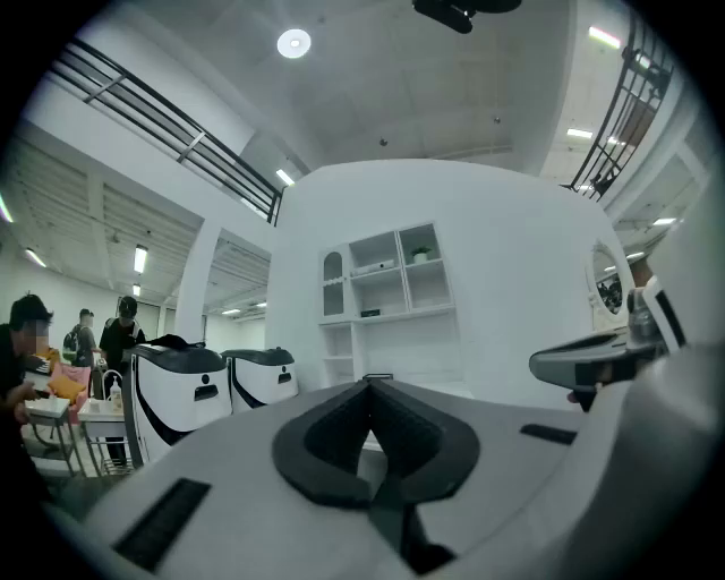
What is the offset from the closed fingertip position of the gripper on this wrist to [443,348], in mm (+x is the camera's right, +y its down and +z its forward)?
(552, 355, 1010)

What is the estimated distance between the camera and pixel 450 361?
1078 mm

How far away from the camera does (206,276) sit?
133.3 cm

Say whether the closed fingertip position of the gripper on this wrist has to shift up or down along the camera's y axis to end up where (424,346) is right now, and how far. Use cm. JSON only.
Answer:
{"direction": "down", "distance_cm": 34.8}

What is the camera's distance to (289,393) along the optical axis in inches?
47.76

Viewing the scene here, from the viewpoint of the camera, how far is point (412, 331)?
1234 millimetres

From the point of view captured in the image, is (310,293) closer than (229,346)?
Yes

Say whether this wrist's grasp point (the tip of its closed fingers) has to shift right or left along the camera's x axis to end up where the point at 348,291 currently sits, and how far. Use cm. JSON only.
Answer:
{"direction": "left", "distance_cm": 12.9}

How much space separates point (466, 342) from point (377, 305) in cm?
72.3

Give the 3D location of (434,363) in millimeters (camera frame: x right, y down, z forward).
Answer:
(496, 514, 1116)

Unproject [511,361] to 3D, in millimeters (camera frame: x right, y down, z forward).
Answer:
(987, 478, 891)

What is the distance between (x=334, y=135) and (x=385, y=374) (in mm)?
4678

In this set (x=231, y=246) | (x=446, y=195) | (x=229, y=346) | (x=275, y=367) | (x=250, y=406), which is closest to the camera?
(x=250, y=406)

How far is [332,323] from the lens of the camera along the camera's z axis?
122.5cm

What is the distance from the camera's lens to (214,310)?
4516 millimetres

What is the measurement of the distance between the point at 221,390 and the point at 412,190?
86.51 inches

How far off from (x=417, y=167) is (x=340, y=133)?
2869 millimetres

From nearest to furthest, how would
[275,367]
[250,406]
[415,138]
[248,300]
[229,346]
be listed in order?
[250,406]
[275,367]
[415,138]
[248,300]
[229,346]

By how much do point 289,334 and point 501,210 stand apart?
7.652ft

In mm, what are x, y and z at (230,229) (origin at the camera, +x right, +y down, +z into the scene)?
(-1561, -720, 1619)

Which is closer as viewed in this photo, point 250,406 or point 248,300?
point 250,406

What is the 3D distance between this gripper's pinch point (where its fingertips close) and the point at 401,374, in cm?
123.8

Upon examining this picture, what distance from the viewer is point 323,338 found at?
4.130ft

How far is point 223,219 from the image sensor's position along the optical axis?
5.033 ft

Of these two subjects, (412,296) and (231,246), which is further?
(231,246)

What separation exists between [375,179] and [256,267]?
249.5 centimetres

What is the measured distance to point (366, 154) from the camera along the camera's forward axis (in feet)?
10.77
